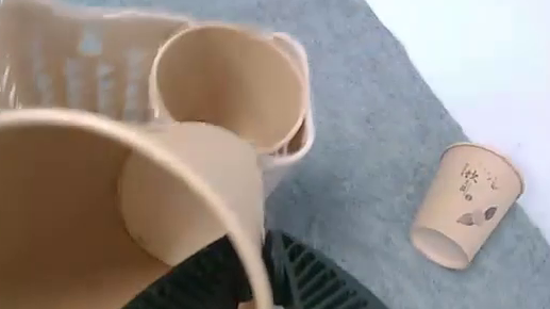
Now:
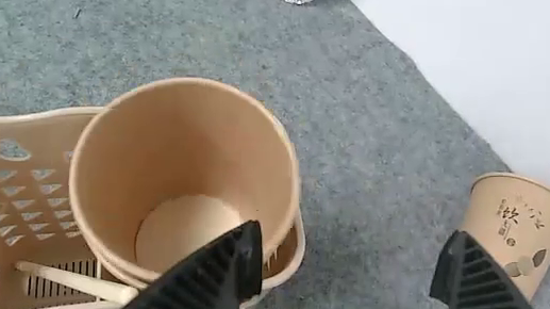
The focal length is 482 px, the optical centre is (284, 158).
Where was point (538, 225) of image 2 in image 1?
[493, 187]
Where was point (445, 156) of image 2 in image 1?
[423, 130]
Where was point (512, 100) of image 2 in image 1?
[485, 90]
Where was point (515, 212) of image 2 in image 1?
[475, 174]
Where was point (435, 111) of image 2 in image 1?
[419, 92]
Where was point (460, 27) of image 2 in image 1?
[449, 21]
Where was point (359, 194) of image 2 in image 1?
[347, 151]
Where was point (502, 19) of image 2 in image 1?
[485, 18]
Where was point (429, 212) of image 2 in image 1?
[404, 174]
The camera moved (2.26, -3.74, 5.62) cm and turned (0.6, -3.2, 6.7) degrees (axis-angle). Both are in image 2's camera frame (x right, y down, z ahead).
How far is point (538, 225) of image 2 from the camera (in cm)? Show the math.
Match in image 1: (493, 187)
Lens distortion: small
Without the rotation = (493, 187) rotated by (-0.6, 3.2, -6.7) degrees = (528, 166)
Parallax in y = 166 − 225 = -59 px
Pixels from centre = 166 − 158 = 8 px
Depth = (focal length × move down − pixels from centre × move ahead) ÷ parallax = (482 × (-3.74) − 8 × 5.62) ÷ (-59) = (-1802.68 − 44.96) ÷ (-59) = -1847.64 ÷ (-59) = 31.3 cm
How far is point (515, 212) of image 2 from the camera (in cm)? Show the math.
Match in image 1: (475, 174)
Lens distortion: small
Without the rotation = (475, 174) rotated by (-0.6, 3.2, -6.7) degrees = (508, 155)
Parallax in y = 155 − 212 = -57 px
Pixels from centre = 155 − 158 = -3 px
Depth = (focal length × move down − pixels from centre × move ahead) ÷ parallax = (482 × (-3.74) − (-3) × 5.62) ÷ (-57) = (-1802.68 − (-16.86)) ÷ (-57) = -1785.82 ÷ (-57) = 31.3 cm
